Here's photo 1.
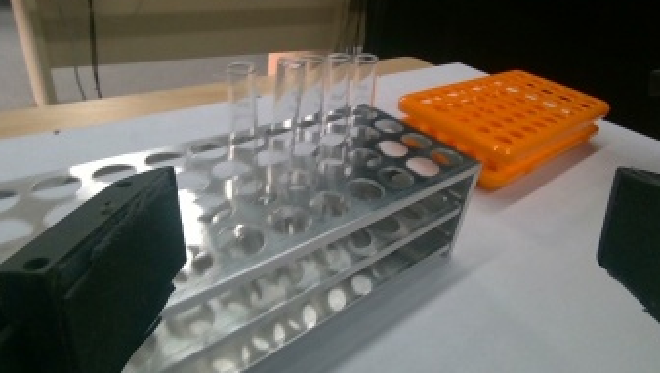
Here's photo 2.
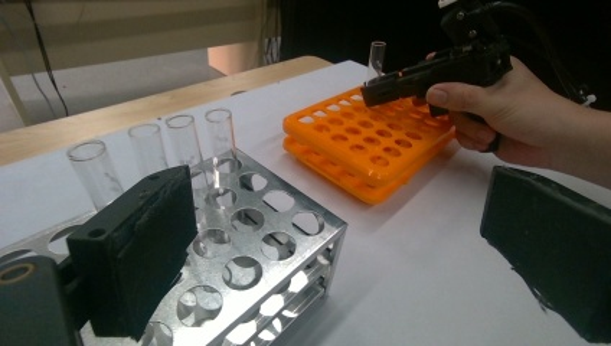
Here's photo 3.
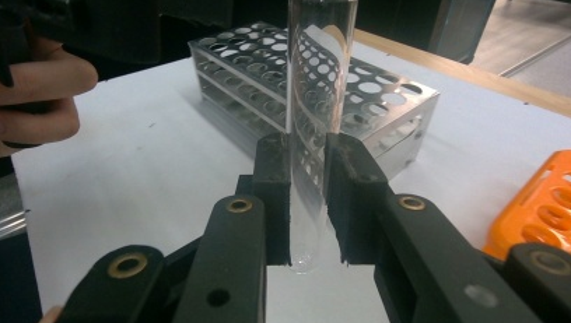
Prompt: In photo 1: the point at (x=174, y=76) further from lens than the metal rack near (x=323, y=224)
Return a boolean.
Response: true

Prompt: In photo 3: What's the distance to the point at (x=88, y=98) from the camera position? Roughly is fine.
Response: 15 in

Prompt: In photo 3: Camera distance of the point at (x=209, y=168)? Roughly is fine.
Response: 11 in

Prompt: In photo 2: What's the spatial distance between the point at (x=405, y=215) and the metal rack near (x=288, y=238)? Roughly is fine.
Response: 7 in

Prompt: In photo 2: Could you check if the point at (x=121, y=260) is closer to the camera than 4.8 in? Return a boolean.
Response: true

